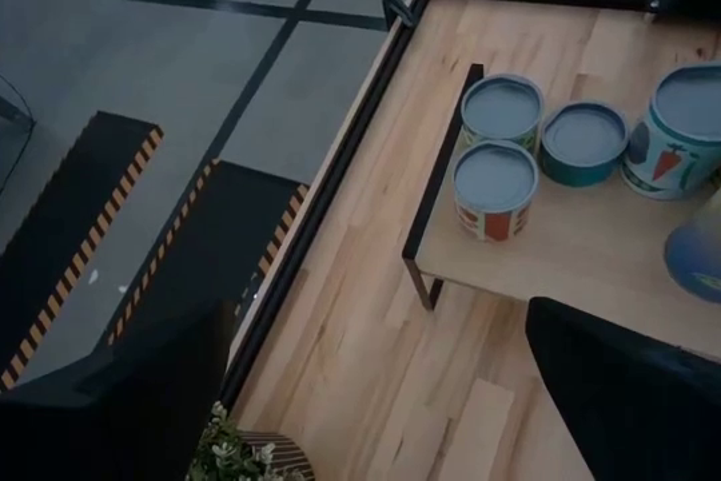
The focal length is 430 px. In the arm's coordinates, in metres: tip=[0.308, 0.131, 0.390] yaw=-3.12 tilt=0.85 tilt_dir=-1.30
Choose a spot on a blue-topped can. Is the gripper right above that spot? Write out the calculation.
Blue-topped can: at (718, 247)
Where the gripper would land: (465, 427)
Offset right in the image ≈ 0.171 m
Offset up in the image ≈ 0.083 m
Image right, in the arm's axes = (cos(yaw), sin(yaw)) = (cos(-3.12), sin(-3.12)) = (-1.000, -0.022)
Image up, in the arm's axes = (-sin(yaw), cos(yaw)) = (0.022, -1.000)
Move = offset right × image right + offset up × image up = 0.171 × (-1.000, -0.022) + 0.083 × (0.022, -1.000) = (-0.169, -0.087) m
Goal = tip + move = (0.308, 0.131) + (-0.169, -0.087) = (0.139, 0.044) m
Distance to move = √((-0.169)² + (-0.087)²) = 0.190 m
Lined up (within 0.02 m)? 0.190 ≥ 0.02, so no
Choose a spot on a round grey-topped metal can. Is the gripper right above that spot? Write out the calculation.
Round grey-topped metal can: at (502, 100)
Where the gripper would land: (465, 427)
Offset right in the image ≈ 0.068 m
Offset up in the image ≈ 0.238 m
Image right, in the arm's axes = (cos(yaw), sin(yaw)) = (cos(-3.12), sin(-3.12)) = (-1.000, -0.022)
Image up, in the arm's axes = (-sin(yaw), cos(yaw)) = (0.022, -1.000)
Move = offset right × image right + offset up × image up = 0.068 × (-1.000, -0.022) + 0.238 × (0.022, -1.000) = (-0.063, -0.239) m
Goal = tip + move = (0.308, 0.131) + (-0.063, -0.239) = (0.245, -0.108) m
Distance to move = √((-0.063)² + (-0.239)²) = 0.247 m
Lined up (within 0.02 m)? 0.247 ≥ 0.02, so no
